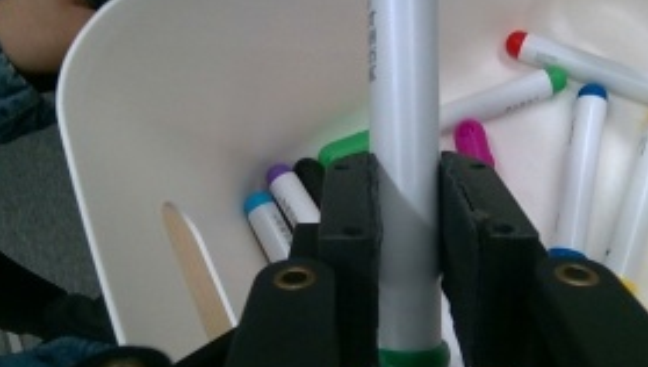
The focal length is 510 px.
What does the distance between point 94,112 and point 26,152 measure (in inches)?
43.70

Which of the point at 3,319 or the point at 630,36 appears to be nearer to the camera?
the point at 630,36

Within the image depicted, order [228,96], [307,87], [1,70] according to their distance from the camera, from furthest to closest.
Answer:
[1,70] → [307,87] → [228,96]

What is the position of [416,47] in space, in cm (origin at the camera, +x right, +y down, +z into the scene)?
(1.9, -2.7, 9.8)

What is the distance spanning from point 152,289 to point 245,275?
0.236ft

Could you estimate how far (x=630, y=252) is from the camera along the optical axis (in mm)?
218

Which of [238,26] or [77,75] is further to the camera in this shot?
[238,26]

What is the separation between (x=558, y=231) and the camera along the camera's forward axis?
0.23 metres

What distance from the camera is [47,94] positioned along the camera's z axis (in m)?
0.33

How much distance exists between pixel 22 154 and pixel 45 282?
0.74 meters

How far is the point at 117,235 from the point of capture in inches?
5.45

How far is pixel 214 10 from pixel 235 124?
0.197ft

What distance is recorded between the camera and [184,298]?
0.15m

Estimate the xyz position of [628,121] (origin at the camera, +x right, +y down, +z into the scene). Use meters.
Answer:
(0.150, -0.030, 0.235)

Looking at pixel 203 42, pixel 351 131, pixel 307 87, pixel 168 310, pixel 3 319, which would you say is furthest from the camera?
pixel 3 319

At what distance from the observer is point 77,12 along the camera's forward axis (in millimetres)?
288

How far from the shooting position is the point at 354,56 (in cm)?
22.8

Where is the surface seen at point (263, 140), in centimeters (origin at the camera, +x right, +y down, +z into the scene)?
(-2.8, -2.1, 24.5)

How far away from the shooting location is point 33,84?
0.31 metres

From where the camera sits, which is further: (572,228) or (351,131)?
(351,131)

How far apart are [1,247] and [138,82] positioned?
1.06 meters

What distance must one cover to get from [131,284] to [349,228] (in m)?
0.08

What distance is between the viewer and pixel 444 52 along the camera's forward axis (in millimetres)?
254
